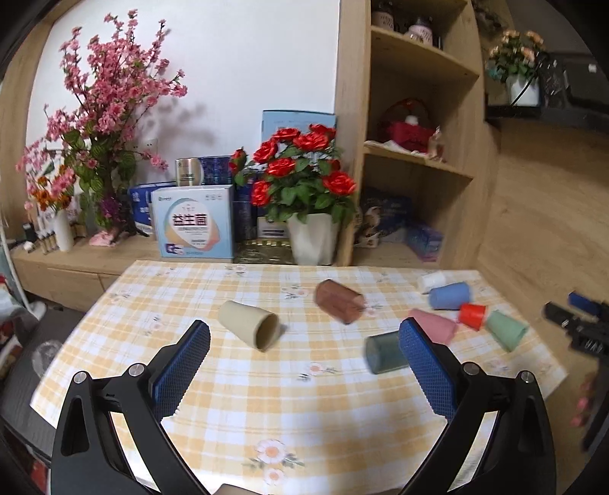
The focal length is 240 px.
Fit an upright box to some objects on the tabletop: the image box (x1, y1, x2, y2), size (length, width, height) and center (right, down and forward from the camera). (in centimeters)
- beige cup: [218, 301, 280, 352]; [9.8, 7.6, 7.2]; [-10.2, 13.5, 40.5] cm

